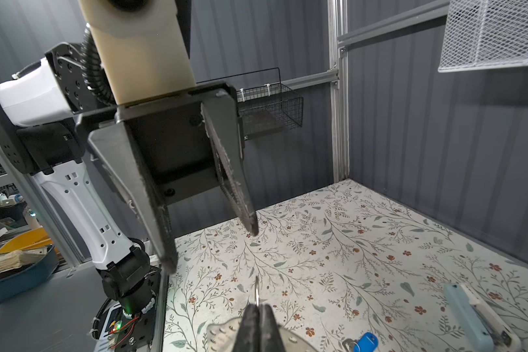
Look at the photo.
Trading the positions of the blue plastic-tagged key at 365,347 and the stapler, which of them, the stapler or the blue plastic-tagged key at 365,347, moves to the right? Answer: the blue plastic-tagged key
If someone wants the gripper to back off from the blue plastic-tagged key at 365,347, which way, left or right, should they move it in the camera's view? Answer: left
